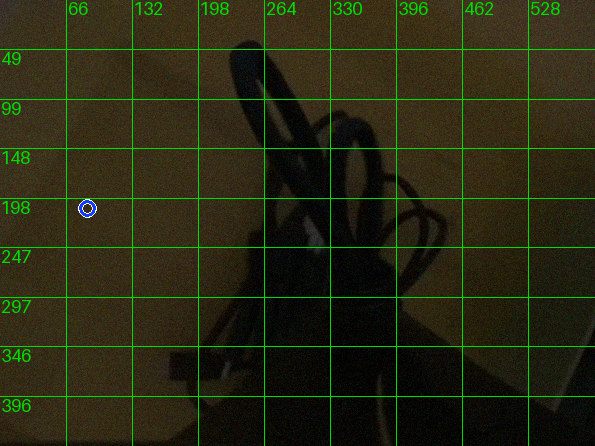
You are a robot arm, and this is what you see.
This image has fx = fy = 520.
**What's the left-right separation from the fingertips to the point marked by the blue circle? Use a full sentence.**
The lateral shift required before the jaws line up with the point marked by the blue circle is 0.092m to the left.

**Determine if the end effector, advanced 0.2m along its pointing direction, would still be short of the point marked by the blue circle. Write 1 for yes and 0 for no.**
0

